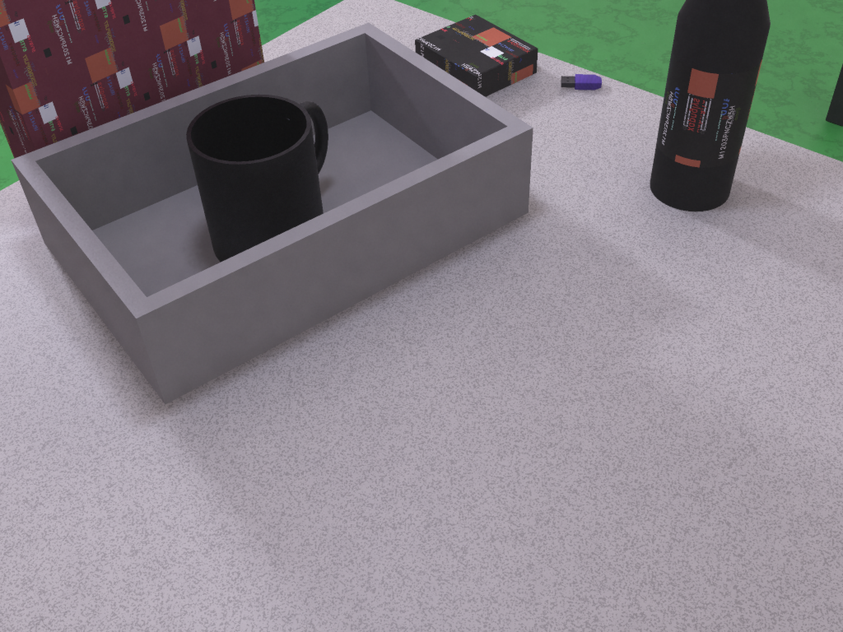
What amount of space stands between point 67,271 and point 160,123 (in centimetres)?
12.7

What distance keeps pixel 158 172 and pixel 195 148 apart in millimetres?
114

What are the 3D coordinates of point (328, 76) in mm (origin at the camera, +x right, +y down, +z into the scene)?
(-75, -193, 770)

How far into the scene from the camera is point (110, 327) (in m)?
0.633

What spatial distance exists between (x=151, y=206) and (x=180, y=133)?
0.062 metres

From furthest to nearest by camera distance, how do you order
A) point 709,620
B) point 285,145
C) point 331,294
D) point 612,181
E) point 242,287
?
1. point 612,181
2. point 285,145
3. point 331,294
4. point 242,287
5. point 709,620

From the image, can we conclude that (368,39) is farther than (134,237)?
Yes

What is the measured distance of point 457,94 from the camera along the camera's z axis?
2.296 feet

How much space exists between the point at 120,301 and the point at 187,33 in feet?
0.845

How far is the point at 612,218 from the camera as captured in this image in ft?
2.326

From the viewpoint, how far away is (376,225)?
24.46 inches

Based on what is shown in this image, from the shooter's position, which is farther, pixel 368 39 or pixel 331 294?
pixel 368 39

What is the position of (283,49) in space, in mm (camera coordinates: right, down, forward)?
(-130, -252, 904)

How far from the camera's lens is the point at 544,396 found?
58.8 centimetres

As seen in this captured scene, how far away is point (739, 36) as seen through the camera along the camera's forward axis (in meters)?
0.613

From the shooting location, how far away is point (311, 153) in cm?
63.9

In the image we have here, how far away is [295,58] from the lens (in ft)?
2.440

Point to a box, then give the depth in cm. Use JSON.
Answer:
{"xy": [479, 54], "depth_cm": 83.5}
